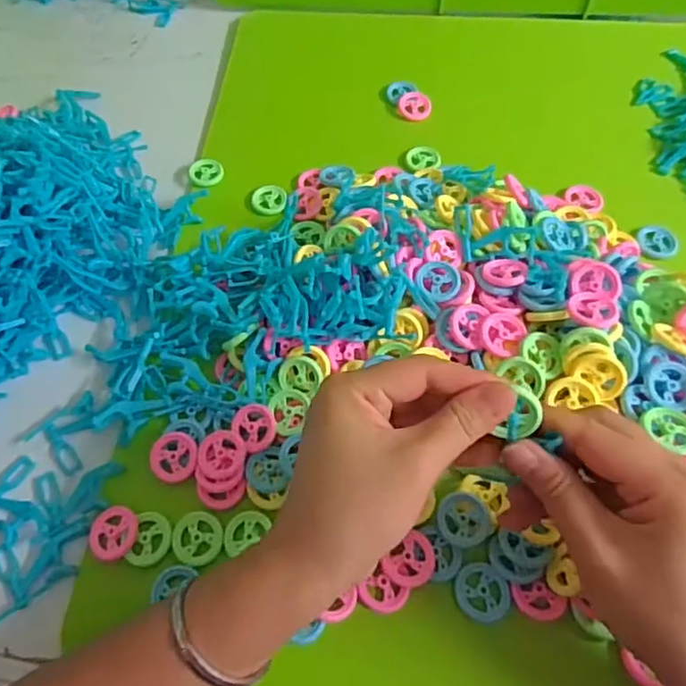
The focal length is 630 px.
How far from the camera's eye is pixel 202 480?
39.1 cm

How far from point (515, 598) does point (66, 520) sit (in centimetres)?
26.3

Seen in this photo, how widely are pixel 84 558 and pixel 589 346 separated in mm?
323

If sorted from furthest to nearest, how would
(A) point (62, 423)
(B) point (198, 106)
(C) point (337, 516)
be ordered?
(B) point (198, 106) → (A) point (62, 423) → (C) point (337, 516)

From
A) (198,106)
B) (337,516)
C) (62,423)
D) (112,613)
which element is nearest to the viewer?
(337,516)

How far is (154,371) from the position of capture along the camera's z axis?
1.386ft

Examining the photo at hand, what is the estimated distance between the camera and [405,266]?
16.86 inches

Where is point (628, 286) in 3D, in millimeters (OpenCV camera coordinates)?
(192, -40, 438)

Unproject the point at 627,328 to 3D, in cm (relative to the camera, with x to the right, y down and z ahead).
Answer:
(17.5, -1.1, 40.5)

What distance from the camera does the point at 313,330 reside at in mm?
415

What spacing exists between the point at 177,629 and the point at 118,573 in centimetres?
9.6

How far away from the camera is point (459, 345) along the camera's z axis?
0.41 meters

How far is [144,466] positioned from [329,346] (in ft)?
0.46

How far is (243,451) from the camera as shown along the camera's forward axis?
39.7cm

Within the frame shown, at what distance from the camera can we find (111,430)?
407 mm

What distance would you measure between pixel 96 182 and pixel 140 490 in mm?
237

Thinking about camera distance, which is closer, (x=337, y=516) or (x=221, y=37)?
(x=337, y=516)

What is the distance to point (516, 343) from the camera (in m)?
0.41

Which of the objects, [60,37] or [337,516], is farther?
[60,37]

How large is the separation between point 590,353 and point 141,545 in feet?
0.94

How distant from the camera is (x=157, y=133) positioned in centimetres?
54.0

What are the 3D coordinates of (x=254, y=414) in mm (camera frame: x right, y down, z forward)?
(-58, 44, 408)
